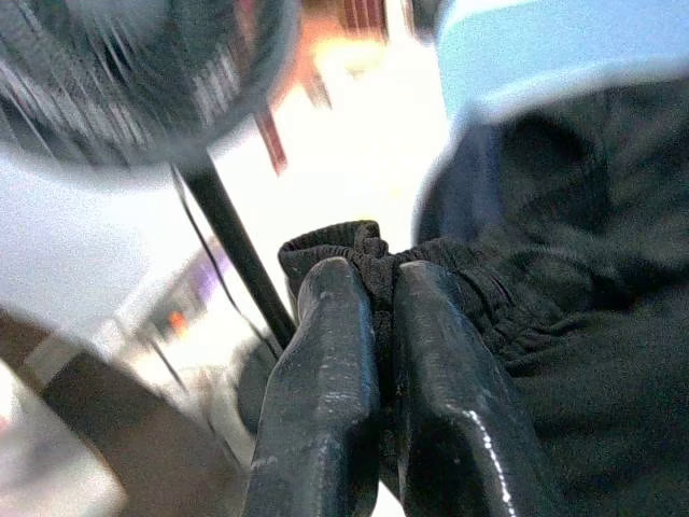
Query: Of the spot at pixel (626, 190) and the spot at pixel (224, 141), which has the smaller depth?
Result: Should be the spot at pixel (626, 190).
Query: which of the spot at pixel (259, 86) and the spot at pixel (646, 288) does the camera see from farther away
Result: It would be the spot at pixel (259, 86).
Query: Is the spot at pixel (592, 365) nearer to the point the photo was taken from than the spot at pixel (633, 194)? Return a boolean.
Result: true
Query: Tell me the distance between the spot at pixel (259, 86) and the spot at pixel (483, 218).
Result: ~25.4 cm
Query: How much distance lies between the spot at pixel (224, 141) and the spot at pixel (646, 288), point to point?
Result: ~32.0 cm
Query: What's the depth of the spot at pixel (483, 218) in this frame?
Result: The spot at pixel (483, 218) sits about 19.7 cm away.
